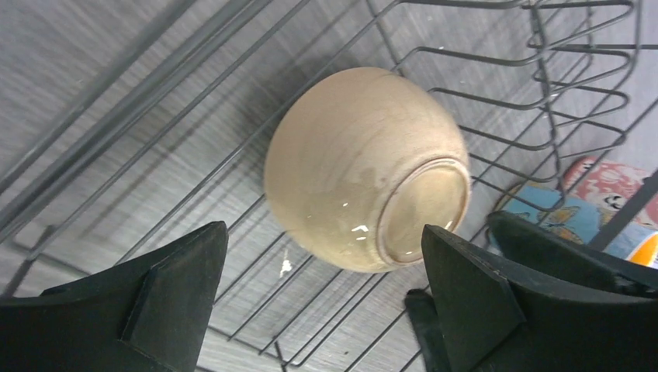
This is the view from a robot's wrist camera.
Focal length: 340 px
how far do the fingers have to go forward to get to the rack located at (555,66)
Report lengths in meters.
0.20

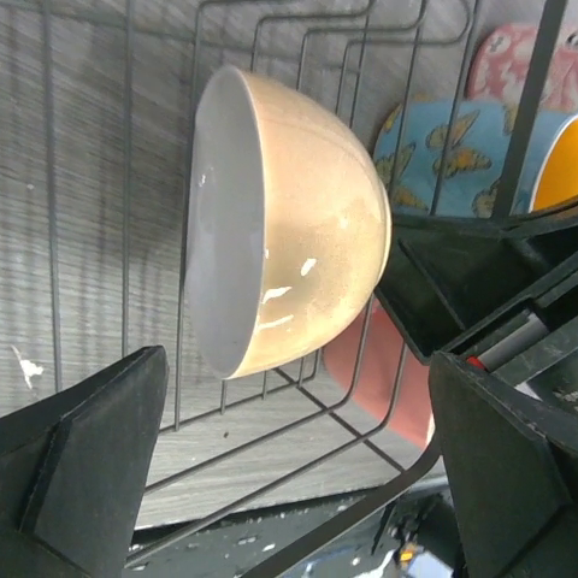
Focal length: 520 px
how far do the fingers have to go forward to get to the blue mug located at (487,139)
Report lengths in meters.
0.17

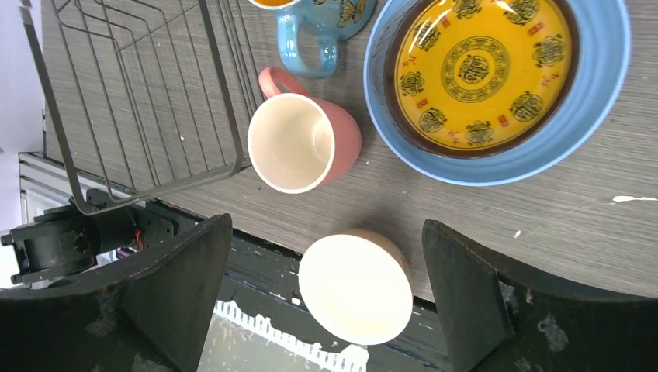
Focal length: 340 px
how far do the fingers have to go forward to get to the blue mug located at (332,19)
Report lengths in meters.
0.21

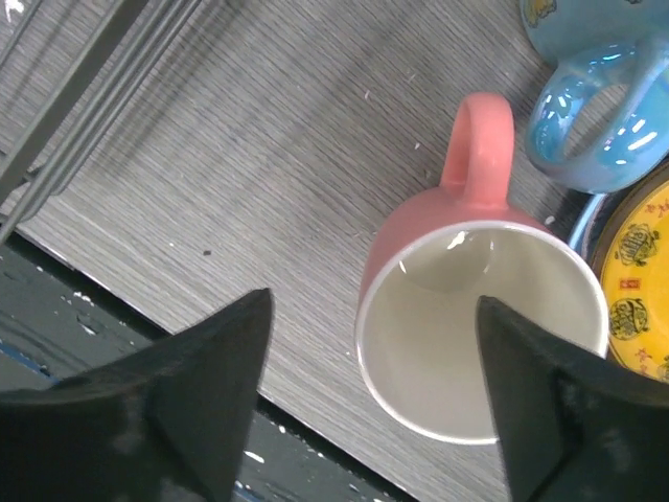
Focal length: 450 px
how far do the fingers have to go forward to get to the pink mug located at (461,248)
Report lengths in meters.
0.07

